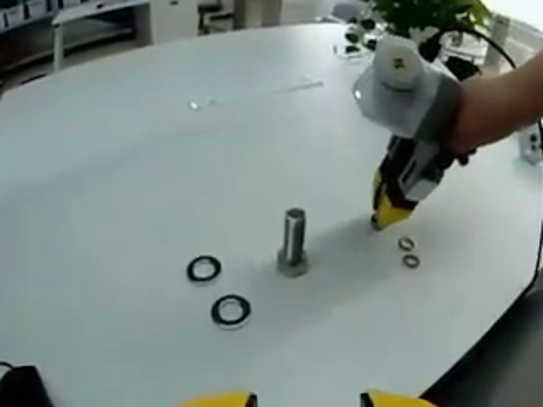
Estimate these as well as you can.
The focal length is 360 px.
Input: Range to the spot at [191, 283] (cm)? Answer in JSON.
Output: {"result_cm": 34.0}
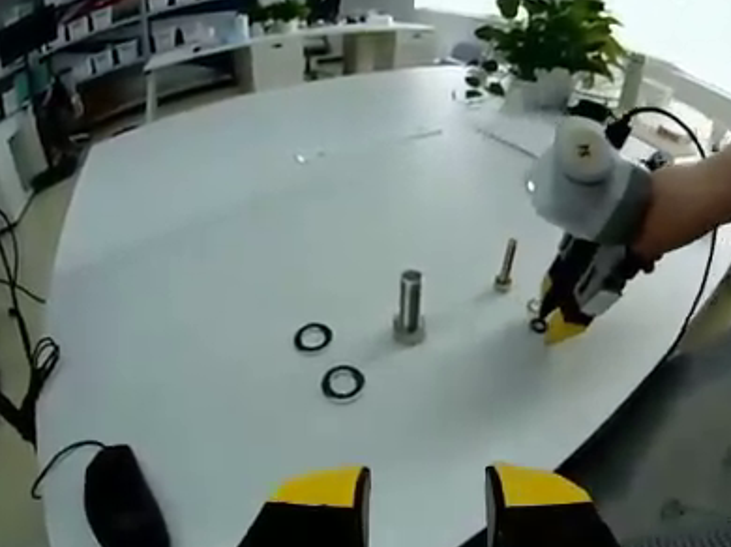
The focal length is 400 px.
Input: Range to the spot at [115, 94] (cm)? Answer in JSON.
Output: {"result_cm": 427.9}
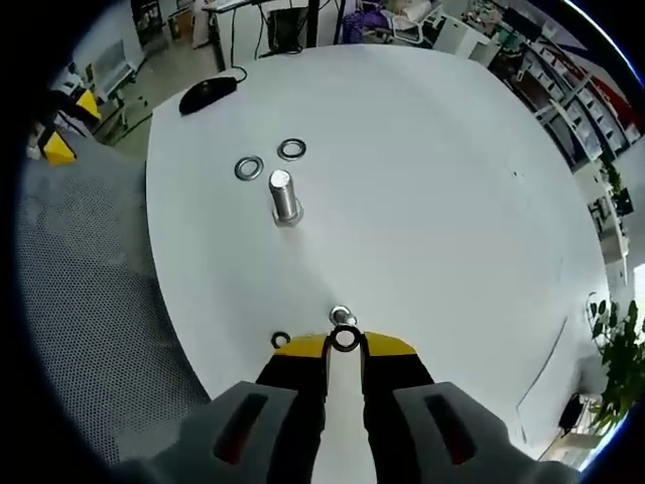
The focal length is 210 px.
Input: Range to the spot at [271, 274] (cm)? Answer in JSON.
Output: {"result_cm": 19.9}
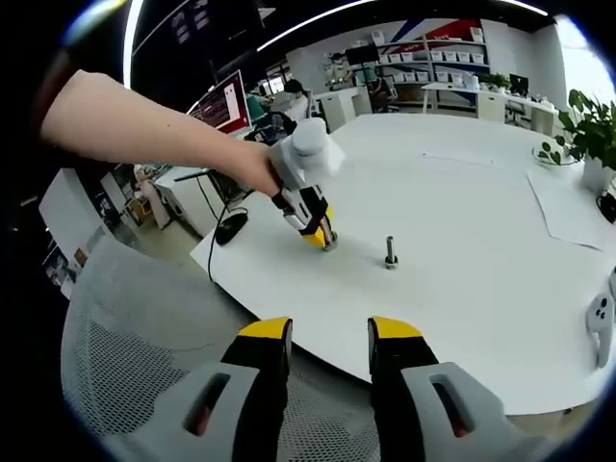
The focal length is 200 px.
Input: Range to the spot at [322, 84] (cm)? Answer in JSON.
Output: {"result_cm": 439.3}
